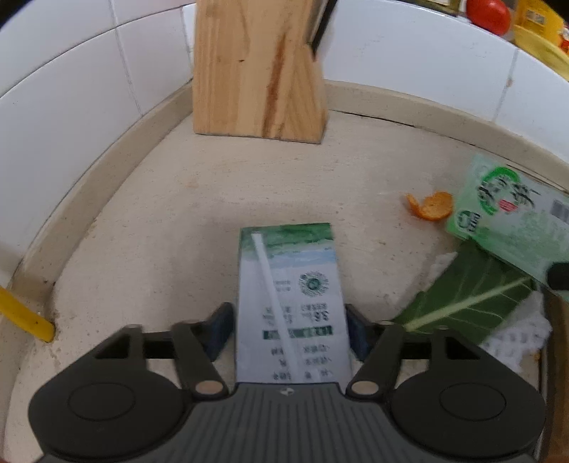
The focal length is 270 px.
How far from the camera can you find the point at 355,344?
11.0cm

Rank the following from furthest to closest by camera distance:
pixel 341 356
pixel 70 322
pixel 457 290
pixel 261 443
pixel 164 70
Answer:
pixel 164 70 → pixel 70 322 → pixel 457 290 → pixel 341 356 → pixel 261 443

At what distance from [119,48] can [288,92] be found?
20.2 centimetres

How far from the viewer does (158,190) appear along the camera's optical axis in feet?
0.79

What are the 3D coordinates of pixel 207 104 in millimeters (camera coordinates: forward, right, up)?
(255, -87, 156)

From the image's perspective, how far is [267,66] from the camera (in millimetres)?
209

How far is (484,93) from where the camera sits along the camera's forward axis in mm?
230

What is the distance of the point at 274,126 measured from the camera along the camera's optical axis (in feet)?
0.87

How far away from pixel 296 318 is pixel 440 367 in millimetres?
70

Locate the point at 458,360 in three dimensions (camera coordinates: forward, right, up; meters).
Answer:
(0.063, 0.052, -0.035)

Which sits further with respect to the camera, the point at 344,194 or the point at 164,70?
the point at 164,70

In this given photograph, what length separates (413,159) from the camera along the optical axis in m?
0.26

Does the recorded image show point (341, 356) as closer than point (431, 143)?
Yes

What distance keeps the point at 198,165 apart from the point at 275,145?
8.5cm

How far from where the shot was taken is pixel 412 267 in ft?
0.60

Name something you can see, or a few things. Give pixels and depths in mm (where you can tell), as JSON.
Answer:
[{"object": "orange peel", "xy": [432, 207], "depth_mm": 199}, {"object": "green-and-white milk carton", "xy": [292, 303], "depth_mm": 123}, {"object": "packet", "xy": [512, 217]}, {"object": "yellow pipe", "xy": [25, 317]}, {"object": "wooden knife block", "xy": [256, 71], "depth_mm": 216}]

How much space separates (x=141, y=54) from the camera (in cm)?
22.1

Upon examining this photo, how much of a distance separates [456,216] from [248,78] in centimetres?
22.2
